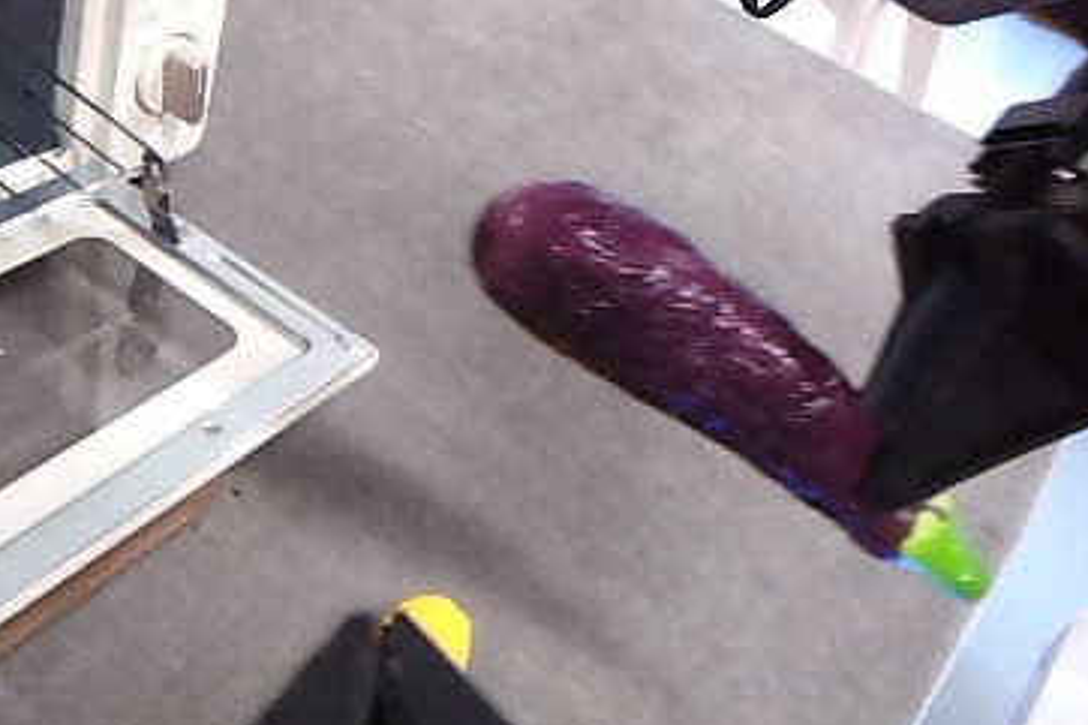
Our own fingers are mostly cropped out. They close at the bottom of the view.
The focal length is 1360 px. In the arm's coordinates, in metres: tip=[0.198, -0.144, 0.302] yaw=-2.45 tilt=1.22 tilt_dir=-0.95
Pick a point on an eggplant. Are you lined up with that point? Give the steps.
Eggplant: pixel (686, 353)
Spot straight below the gripper: below the image
Gap right in the image: about 0.103 m
Gap up in the image: about 0.204 m
Image right, in the arm's axes = (cos(yaw), sin(yaw)) = (cos(-2.45), sin(-2.45)) = (-0.770, -0.638)
Image up, in the arm's axes = (-sin(yaw), cos(yaw)) = (0.638, -0.770)
Move = gap right * image right + gap up * image up = 0.103 * (-0.770, -0.638) + 0.204 * (0.638, -0.770) = (0.051, -0.223) m
New position = tip + move = (0.198, -0.144) + (0.051, -0.223) = (0.249, -0.367) m
Distance to move = sqrt(0.051^2 + (-0.223)^2) = 0.229 m
Lined up (within 0.02 m)? 0.229 >= 0.02, so no
